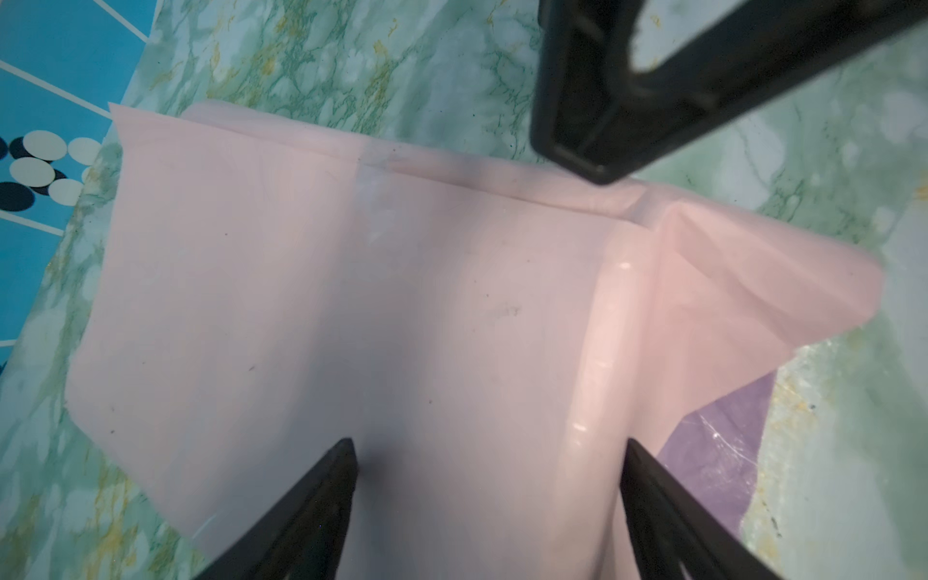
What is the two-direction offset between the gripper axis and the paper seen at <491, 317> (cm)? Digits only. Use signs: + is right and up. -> 0.3, 3.8
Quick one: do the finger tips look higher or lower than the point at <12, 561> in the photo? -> higher
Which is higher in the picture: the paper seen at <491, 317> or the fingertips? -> the paper seen at <491, 317>
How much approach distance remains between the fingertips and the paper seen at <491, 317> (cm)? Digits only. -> 1.1
